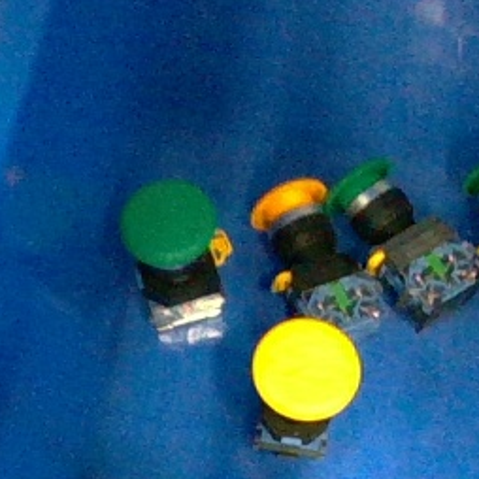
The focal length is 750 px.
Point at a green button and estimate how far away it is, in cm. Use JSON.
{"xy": [170, 217], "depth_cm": 29.7}
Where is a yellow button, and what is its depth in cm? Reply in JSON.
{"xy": [304, 363], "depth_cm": 26.5}
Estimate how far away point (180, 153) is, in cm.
39.0
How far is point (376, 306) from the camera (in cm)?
32.7
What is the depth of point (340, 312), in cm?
32.5
